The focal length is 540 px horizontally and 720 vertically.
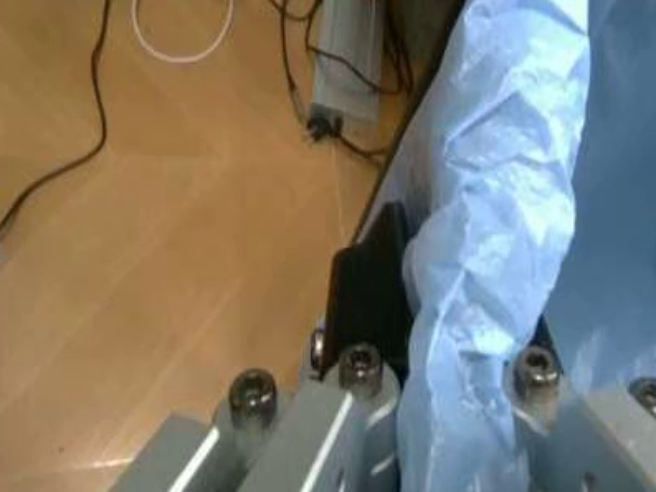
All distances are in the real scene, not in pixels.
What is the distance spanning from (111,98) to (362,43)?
49.7cm

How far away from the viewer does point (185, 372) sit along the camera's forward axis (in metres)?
0.88

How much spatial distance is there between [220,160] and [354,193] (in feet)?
0.84

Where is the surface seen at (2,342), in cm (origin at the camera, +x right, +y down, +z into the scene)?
(-48.1, 10.8, 84.6)

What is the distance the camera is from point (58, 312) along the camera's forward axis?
0.88 meters

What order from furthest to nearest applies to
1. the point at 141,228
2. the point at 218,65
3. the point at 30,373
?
the point at 218,65
the point at 141,228
the point at 30,373

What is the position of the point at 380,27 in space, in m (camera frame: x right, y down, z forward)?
(0.120, -0.358, 1.161)

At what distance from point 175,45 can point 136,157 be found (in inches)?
8.26

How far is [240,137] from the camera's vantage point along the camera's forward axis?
1045 millimetres

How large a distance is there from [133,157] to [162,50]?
194 millimetres

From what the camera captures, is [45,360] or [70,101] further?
[70,101]

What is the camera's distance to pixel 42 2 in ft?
3.50

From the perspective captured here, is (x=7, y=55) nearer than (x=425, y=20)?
Yes

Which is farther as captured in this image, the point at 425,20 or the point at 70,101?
the point at 425,20

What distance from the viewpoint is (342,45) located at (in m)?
1.11

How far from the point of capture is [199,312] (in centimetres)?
91.5

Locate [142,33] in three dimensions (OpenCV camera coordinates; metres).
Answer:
(-0.358, -0.313, 1.085)

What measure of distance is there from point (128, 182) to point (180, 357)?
260mm

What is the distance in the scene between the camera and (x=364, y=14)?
116.2 cm

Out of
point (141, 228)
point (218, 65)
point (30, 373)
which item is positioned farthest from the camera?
point (218, 65)

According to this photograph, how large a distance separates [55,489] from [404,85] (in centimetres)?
84.2

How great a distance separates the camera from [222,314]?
921 millimetres

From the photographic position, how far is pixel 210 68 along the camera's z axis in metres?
1.09
